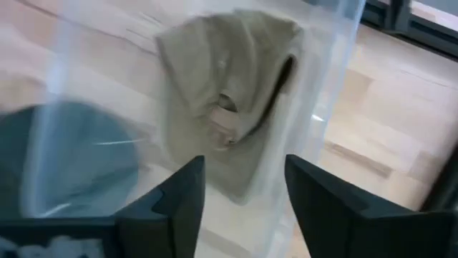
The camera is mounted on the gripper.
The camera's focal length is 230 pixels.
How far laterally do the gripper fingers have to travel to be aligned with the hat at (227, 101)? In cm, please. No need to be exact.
1 left
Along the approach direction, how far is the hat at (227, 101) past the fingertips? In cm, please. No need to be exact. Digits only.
19
